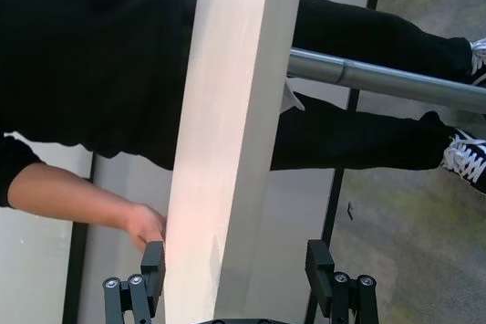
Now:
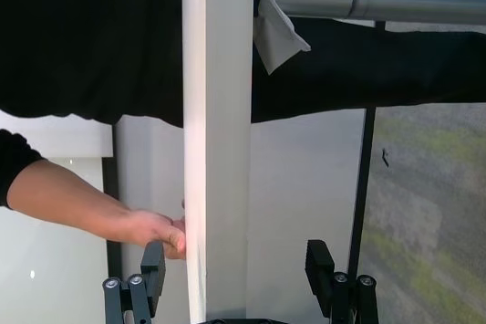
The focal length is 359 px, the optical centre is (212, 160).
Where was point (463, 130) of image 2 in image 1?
[421, 193]
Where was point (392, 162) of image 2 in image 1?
[356, 217]
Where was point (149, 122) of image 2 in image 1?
hidden
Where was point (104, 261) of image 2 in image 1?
[62, 285]
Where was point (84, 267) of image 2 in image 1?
[40, 290]
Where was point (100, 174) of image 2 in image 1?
hidden
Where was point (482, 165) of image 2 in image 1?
[436, 228]
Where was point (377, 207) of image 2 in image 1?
[338, 258]
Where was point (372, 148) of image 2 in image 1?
[338, 201]
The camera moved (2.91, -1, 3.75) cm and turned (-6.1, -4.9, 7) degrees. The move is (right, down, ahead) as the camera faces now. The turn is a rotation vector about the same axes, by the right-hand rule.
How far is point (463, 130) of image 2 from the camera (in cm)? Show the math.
Same point in image 1: (421, 193)
Lens distortion: small
Corrected for the turn = (421, 193) rotated by (6.1, 4.9, -7) degrees = (465, 126)
Parallax in y = 126 - 130 = -4 px, too small to triangulate
Depth by eye ≈ 98.1 cm
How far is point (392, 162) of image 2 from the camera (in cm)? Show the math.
Same point in image 1: (356, 217)
Lens distortion: small
Corrected for the turn = (356, 217) rotated by (6.1, 4.9, -7) degrees = (395, 160)
Parallax in x = 395 - 392 = 3 px, too small to triangulate
Depth by eye ≈ 129.2 cm
